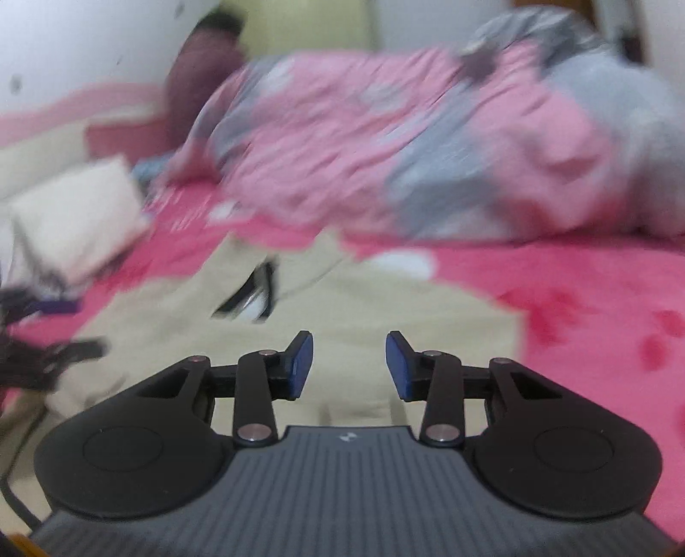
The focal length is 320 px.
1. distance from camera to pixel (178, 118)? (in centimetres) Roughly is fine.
107 cm
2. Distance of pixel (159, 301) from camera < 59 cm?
yep
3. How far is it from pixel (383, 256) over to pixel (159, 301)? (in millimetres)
291 mm
